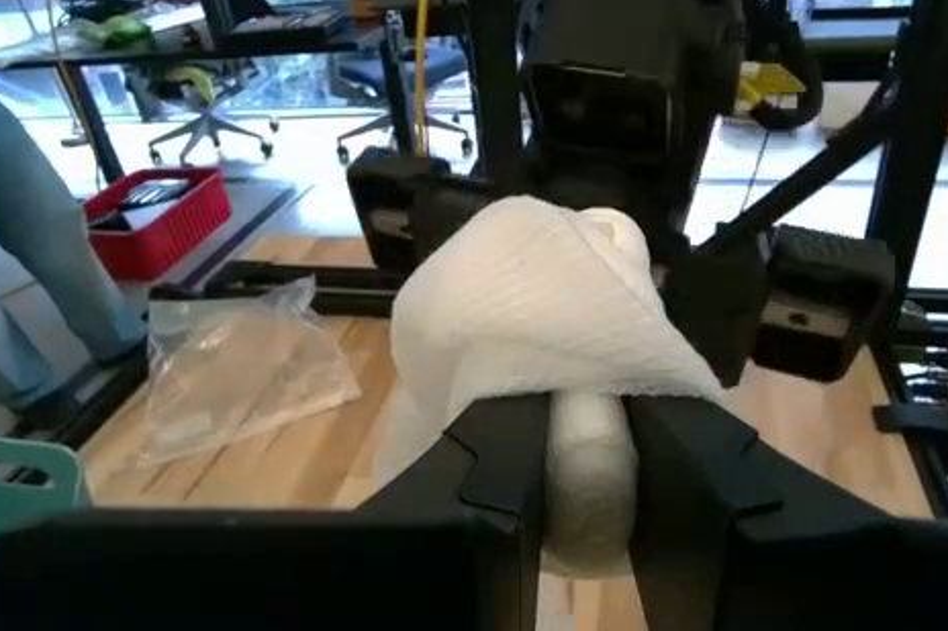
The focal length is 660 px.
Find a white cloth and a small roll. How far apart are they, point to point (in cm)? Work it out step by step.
White cloth: at (528, 307), depth ≈ 9.9 cm
Small roll: at (591, 450), depth ≈ 8.3 cm
Difference in the image plane ≈ 1.8 cm
Depth difference = 9.9 − 8.3 = 1.6 cm
Total distance = √(difference in the image plane² + depth difference²) = √(1.8² + 1.6²) = 2.4 cm
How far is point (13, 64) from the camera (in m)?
2.204
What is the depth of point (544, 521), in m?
0.083
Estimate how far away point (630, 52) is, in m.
0.193
